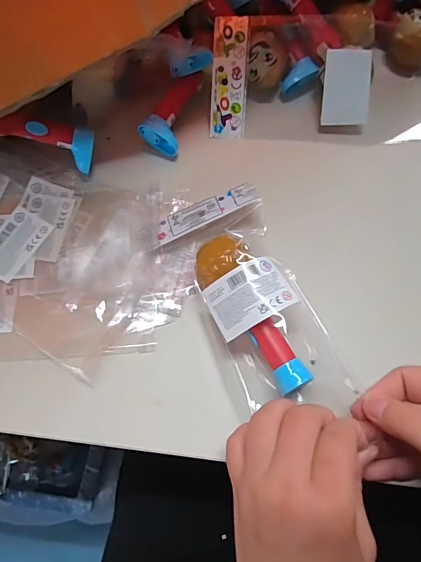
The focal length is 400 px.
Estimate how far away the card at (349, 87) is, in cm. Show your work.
Edge pixels: (349, 48), (343, 125)
Real size ≈ 6.8 cm
Size in the image = √((349 − 343)² + (125 − 48)²) = 77 px
Depth = focal length × real size / size in the image = 400 × 6.8 / 77 = 35.3 cm
